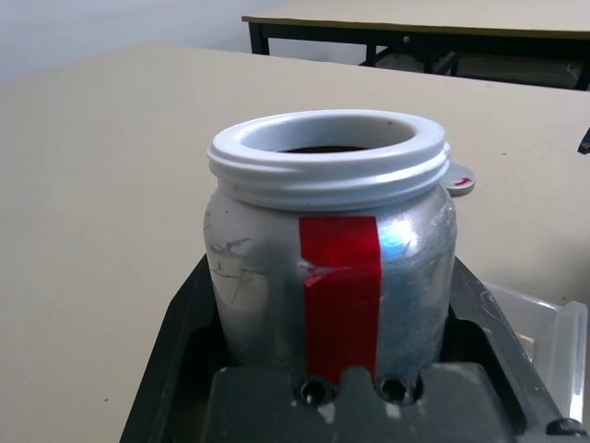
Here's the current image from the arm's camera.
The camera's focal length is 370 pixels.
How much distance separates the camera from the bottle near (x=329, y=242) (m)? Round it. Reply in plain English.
Seen from the camera, the bottle near (x=329, y=242) lies at a depth of 0.06 m.

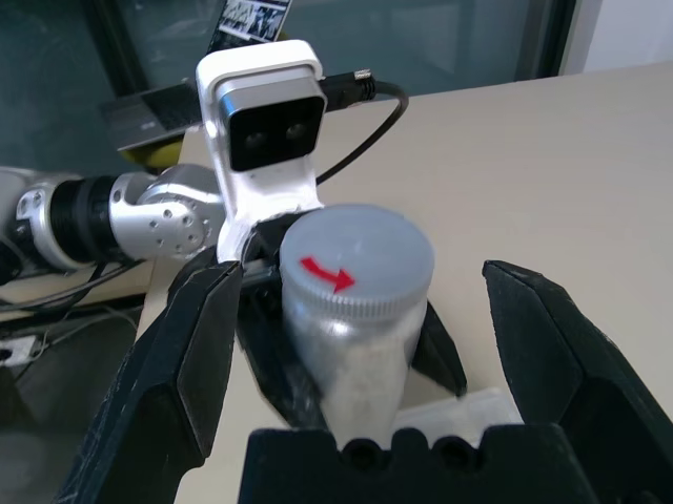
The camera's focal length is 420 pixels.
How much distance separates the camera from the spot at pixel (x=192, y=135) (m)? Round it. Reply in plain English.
Seen from the camera, the spot at pixel (x=192, y=135) lies at a depth of 0.69 m.

